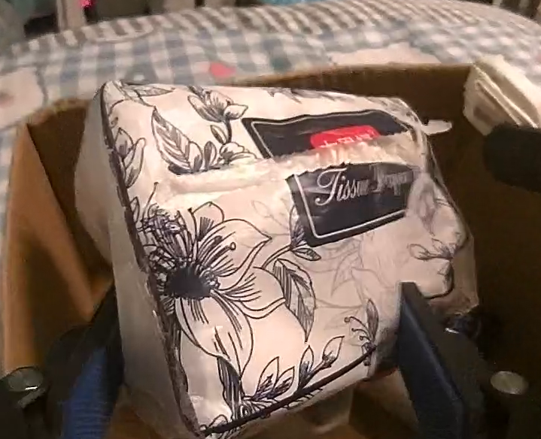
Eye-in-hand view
If I'm looking through this camera, how far away is the point located at column 511, row 99? A rough figure will do. Don't use digits. -> Thirteen centimetres
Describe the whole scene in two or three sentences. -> A white pack with dark floral drawings and a dark label is held between the gripper's fingers, at an open brown cardboard box. The box is on a blue and white checked cloth. Something pale is partly visible at the right edge of the box.
Give an estimate of the distance between the open cardboard box located at column 37, row 231 and the point located at column 511, row 99. A rough figure will do. Don't use digits. -> Sixteen centimetres
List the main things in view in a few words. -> Floral tissue pack, cardboard box, checked cloth, gripper fingers
Quick one: depth of the open cardboard box located at column 37, row 231? A rough figure will do. Don't use digits. -> Fourteen centimetres
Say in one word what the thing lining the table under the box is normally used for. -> Covering
Tell me if the spot at pixel column 188, row 236 is nearer to the camera than 20 centimetres. Return a boolean. -> True
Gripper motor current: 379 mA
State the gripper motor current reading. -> 379 mA
